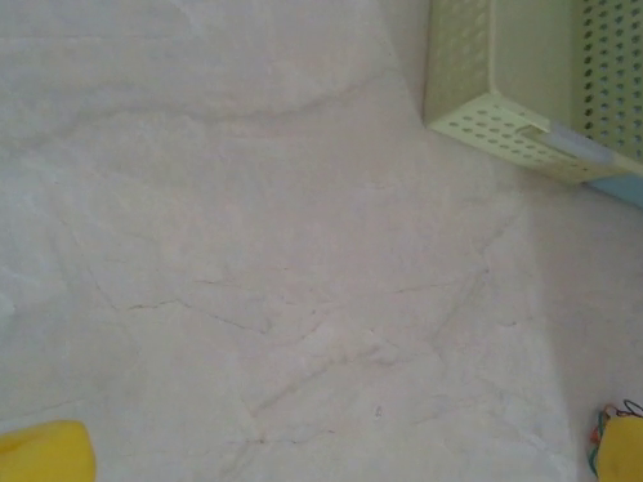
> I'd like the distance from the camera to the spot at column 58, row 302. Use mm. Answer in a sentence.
Seen from the camera, the spot at column 58, row 302 lies at a depth of 273 mm.
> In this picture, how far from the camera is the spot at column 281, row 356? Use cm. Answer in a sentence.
The z-distance from the camera to the spot at column 281, row 356 is 32.9 cm.
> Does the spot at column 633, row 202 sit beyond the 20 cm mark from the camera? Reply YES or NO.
YES
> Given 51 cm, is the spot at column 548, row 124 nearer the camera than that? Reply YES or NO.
YES
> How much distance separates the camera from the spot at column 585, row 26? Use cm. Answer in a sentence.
In camera coordinates, the spot at column 585, row 26 has a depth of 51.0 cm.
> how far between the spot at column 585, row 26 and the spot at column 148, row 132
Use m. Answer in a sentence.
A straight line from the spot at column 585, row 26 to the spot at column 148, row 132 would be 0.452 m long.
